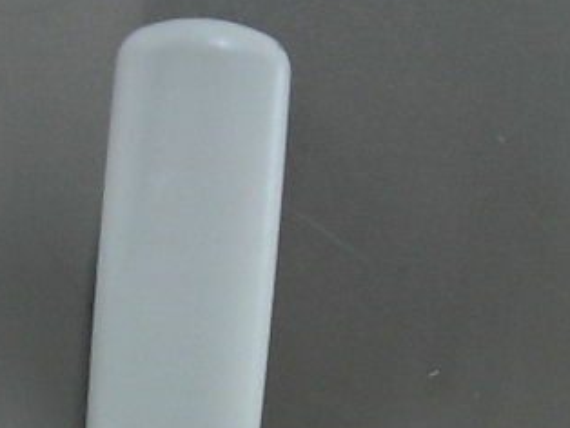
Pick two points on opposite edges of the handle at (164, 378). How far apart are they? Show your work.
Physical size ≈ 4.3 cm
Opposite edges: (90, 372), (264, 387)
Size in the image = √((264 − 90)² + (387 − 372)²) = 175 px
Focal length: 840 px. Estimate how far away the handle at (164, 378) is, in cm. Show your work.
Distance from the camera = focal length × physical size / size in the image = 840 × 4.3 / 175 = 20.6 cm
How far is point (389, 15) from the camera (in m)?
0.230
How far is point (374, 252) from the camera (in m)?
0.235
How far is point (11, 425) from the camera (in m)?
0.243
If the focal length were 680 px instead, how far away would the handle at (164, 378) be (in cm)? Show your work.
Distance from the camera = focal length × physical size / size in the image = 680 × 4.3 / 175 = 16.7 cm
